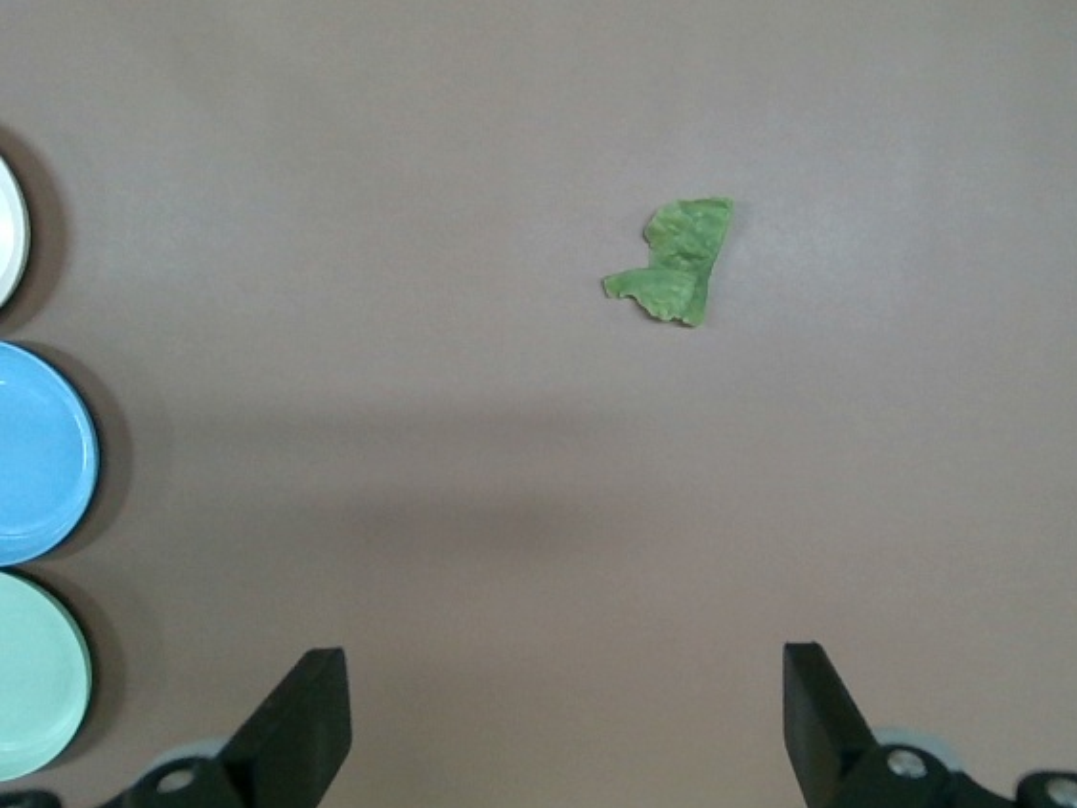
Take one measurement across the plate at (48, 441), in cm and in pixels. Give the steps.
Real size ≈ 16.1 cm
Edges: (49, 366), (49, 550)
Size in pixels = 550 - 366 = 184 px
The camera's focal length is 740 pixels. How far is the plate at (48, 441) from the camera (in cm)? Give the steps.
Distance from the camera = focal length × real size / size in pixels = 740 × 16.1 / 184 = 64.8 cm
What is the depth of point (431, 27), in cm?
60.0
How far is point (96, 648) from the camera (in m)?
0.670
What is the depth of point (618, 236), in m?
0.614
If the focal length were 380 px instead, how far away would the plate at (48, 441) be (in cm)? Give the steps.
Distance from the camera = focal length × real size / size in pixels = 380 × 16.1 / 184 = 33.3 cm
